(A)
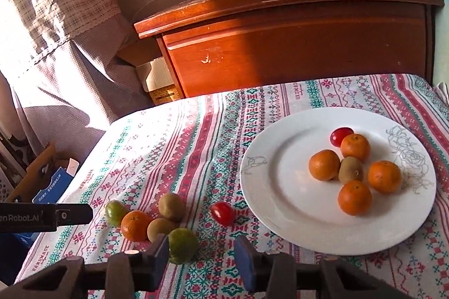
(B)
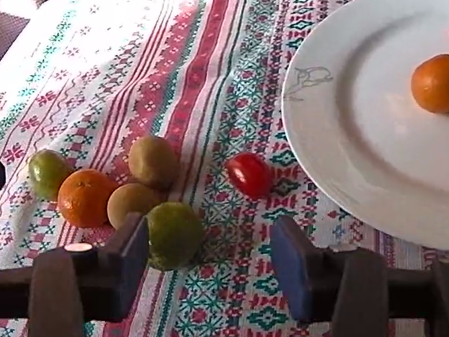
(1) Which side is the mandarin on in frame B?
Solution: left
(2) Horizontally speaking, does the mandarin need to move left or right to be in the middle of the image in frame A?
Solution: right
